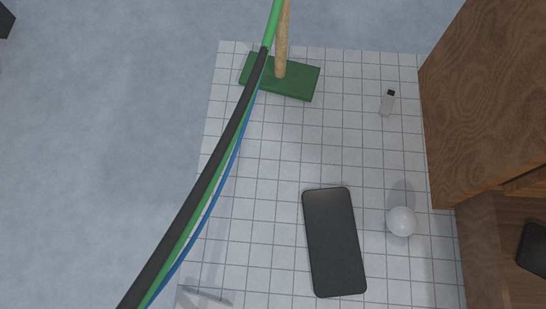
Prompt: Which is closer to the camera if you compare the ball near (402, 221) and the USB stick near (387, 103)?
A. the ball
B. the USB stick
Response: A

Prompt: From the camera, how far is the phone near (333, 243)?
A. 50.3 cm
B. 10.9 cm
C. 23.4 cm
D. 107.9 cm
Response: A

Prompt: How far from the camera would you say the surface at (264, 174) is?
A. 54.8 cm
B. 102.8 cm
Response: A

Prompt: Report the point-to-point distance between the phone near (333, 243) and the USB stick near (387, 103).
A. 113.9 cm
B. 241.9 cm
C. 25.2 cm
D. 53.6 cm
Response: C

Prompt: What's the distance from my viewpoint to the surface at (439, 118)?
A. 128.5 cm
B. 52.3 cm
C. 201.5 cm
D. 82.0 cm
Response: B

Prompt: So how far away from us is the surface at (16, 93) in this picture?
A. 666.4 cm
B. 325.8 cm
C. 159.3 cm
Response: C

